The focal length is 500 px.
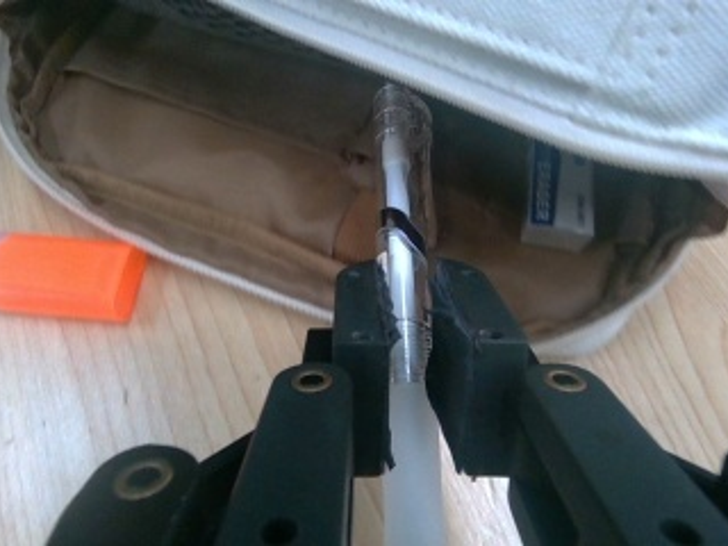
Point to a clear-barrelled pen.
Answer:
[401, 244]

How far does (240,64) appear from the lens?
171mm

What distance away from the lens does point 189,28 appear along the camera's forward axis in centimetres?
17.7

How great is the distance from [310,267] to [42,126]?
0.353ft

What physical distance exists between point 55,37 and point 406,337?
170mm

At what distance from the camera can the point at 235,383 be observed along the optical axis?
141mm

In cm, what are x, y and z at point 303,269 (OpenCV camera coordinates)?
(-1.8, -0.1, 14.4)

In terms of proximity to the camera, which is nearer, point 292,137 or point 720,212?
point 720,212

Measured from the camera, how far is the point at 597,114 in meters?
0.08

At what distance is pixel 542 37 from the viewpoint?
0.08 meters

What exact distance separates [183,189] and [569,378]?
0.13 meters

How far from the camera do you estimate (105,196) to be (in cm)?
15.5

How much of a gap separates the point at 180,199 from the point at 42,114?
6.3 cm

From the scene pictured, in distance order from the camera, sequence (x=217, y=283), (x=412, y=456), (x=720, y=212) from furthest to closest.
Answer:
(x=217, y=283)
(x=720, y=212)
(x=412, y=456)

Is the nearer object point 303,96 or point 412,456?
point 412,456

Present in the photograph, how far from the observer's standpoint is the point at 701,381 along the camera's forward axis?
0.14m

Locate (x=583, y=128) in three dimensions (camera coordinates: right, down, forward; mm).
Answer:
(38, -25, 85)

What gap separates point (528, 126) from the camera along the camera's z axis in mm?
87
